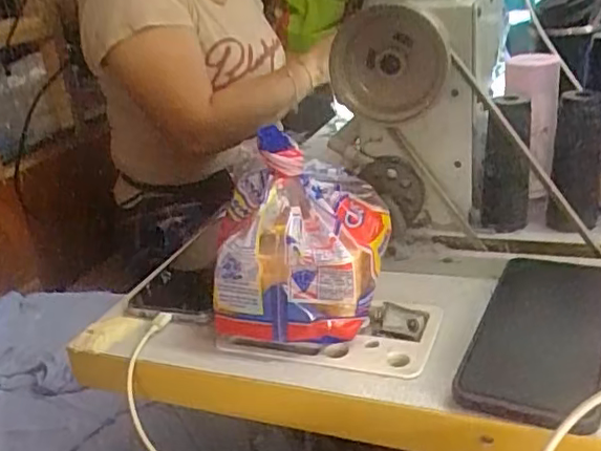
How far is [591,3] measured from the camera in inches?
26.24

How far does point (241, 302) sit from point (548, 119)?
1.116 feet

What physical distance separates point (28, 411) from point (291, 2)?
101.6 centimetres

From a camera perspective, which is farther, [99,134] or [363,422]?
[99,134]

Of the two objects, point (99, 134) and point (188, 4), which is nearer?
point (188, 4)

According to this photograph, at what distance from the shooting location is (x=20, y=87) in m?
1.11

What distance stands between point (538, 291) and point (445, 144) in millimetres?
168

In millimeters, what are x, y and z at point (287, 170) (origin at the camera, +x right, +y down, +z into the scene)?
(-9, -39, 445)

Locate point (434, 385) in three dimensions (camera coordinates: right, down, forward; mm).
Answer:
(82, 97, 380)

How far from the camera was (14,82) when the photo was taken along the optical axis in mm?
1116

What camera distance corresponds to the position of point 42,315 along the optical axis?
0.94 m

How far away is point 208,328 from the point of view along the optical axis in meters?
0.47

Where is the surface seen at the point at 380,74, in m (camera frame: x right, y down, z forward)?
(0.064, -0.122, 0.508)

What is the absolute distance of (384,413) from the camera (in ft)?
1.24

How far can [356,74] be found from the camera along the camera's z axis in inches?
18.29

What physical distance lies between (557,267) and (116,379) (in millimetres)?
337

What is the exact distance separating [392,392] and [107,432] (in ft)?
1.58

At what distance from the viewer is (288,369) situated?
0.42 meters

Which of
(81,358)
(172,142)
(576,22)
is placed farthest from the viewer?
(172,142)

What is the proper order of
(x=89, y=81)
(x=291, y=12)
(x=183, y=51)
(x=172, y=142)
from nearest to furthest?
1. (x=183, y=51)
2. (x=172, y=142)
3. (x=89, y=81)
4. (x=291, y=12)

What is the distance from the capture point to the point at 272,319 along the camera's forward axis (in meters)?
0.42

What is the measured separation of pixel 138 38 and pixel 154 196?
0.980 ft

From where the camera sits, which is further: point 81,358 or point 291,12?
point 291,12
